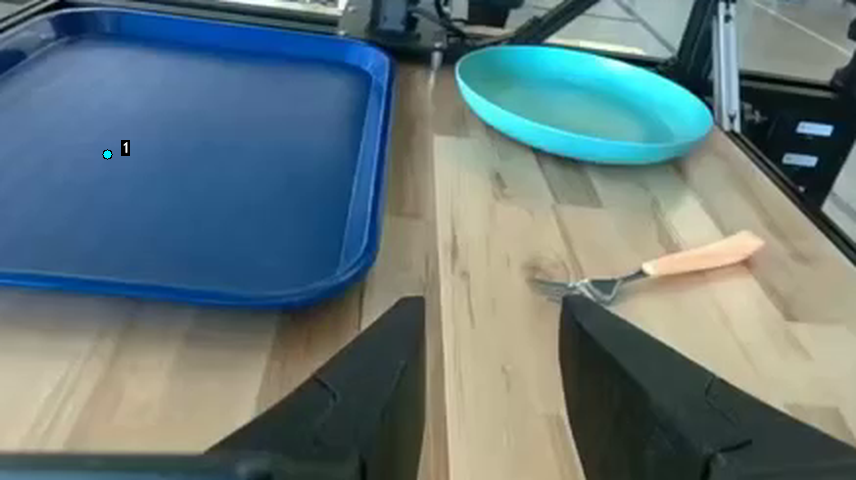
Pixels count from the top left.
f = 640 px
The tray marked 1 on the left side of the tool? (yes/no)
Yes
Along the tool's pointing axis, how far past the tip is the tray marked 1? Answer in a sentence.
Projected onto the approach axis, the distance from the fingertips to the tray marked 1 comes to 34.6 cm.
